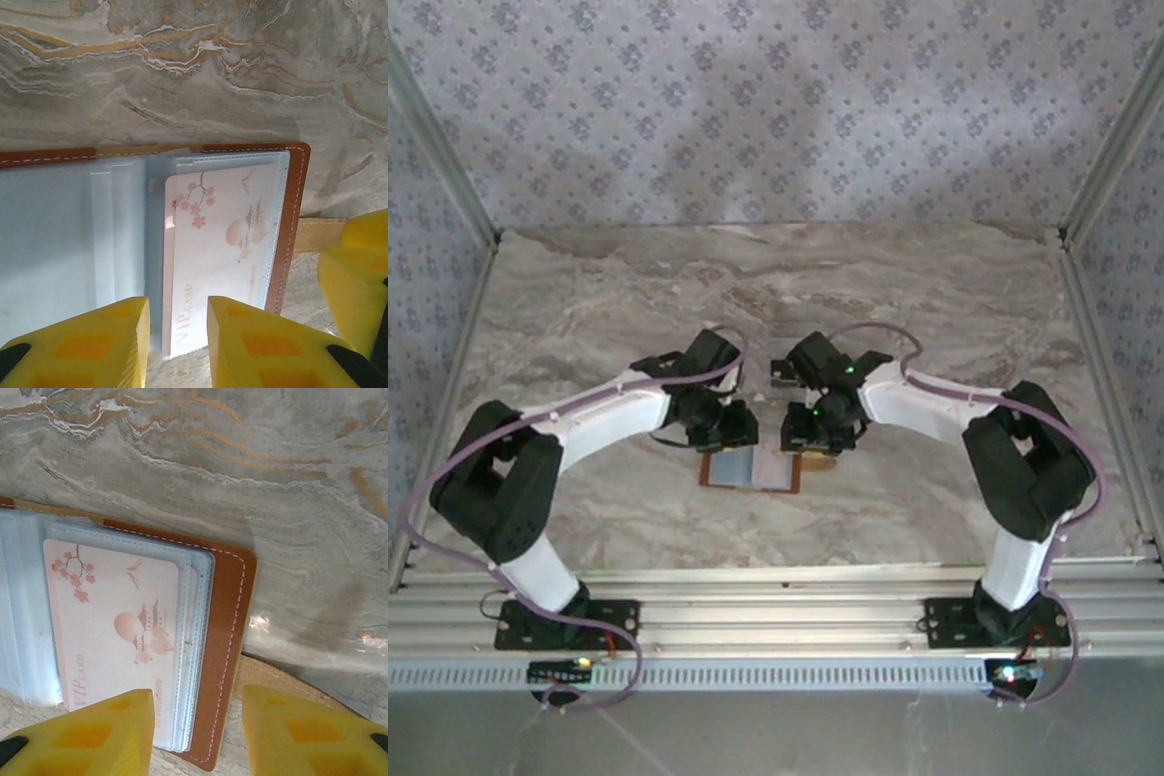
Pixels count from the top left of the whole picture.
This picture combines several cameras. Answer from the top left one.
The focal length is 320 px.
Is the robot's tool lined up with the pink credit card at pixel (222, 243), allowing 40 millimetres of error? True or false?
true

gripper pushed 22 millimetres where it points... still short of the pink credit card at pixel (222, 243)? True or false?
true

